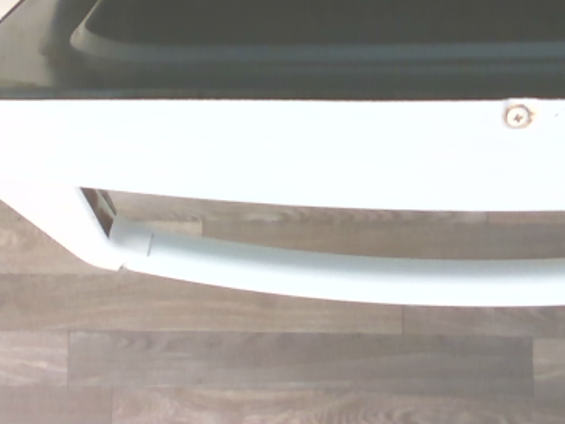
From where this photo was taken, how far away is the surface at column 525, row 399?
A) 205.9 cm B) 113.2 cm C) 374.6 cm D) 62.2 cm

B)

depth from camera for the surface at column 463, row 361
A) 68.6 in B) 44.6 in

B)

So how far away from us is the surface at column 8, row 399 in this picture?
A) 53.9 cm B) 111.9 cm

B)

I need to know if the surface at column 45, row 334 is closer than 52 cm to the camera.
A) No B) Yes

A)

